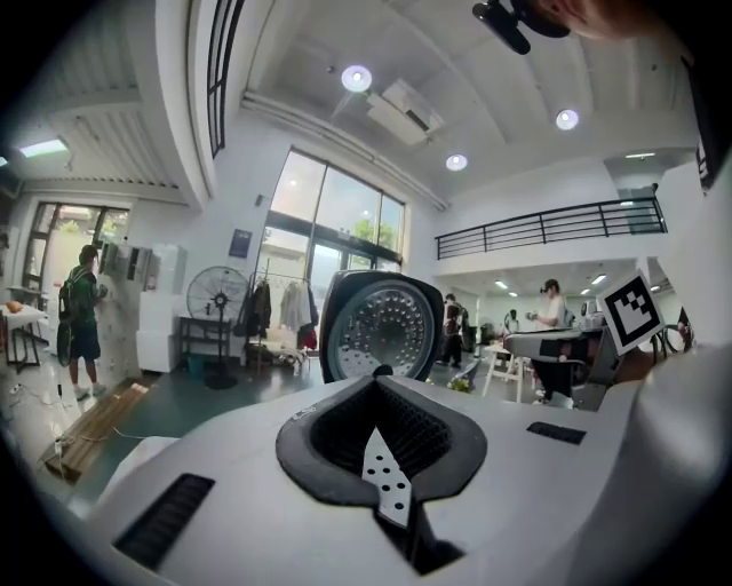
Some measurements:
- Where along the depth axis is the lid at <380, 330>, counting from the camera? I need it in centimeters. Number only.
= 30.2
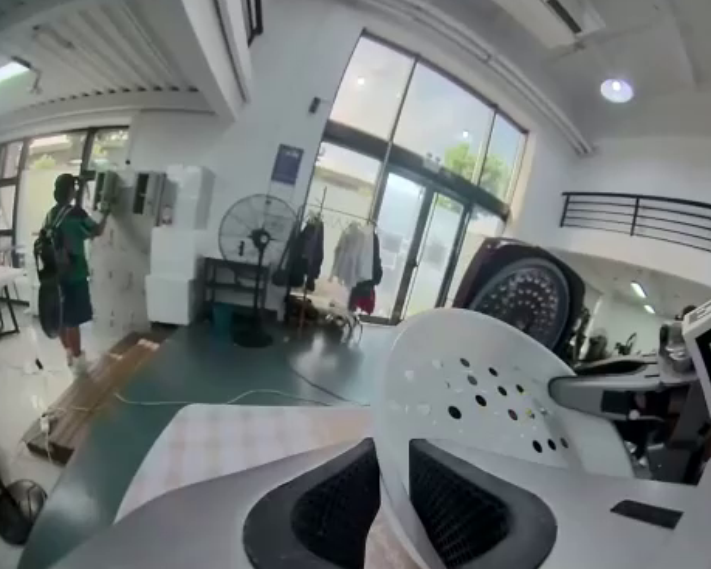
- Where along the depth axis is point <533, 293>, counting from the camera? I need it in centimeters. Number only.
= 29.8
